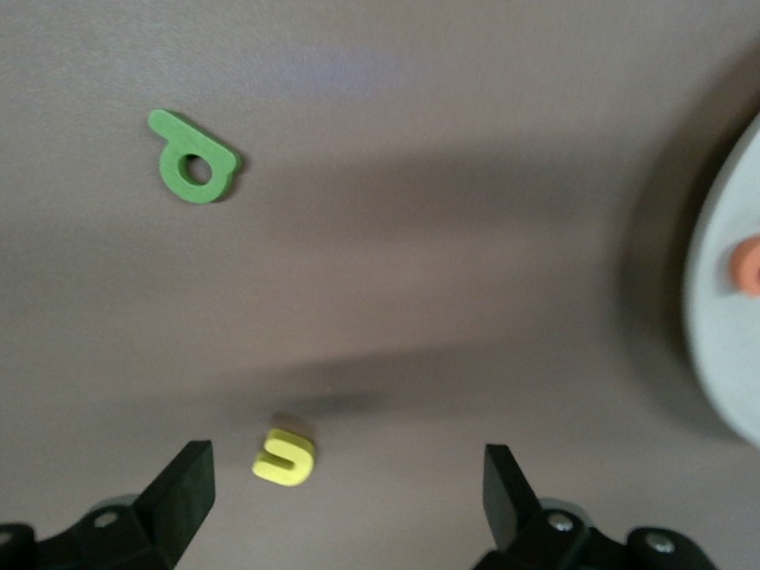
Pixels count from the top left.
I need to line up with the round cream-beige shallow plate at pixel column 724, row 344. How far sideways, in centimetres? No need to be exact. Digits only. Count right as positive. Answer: 16
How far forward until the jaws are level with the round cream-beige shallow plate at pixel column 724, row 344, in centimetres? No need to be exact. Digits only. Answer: 4
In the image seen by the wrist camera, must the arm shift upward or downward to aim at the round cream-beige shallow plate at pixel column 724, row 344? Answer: up
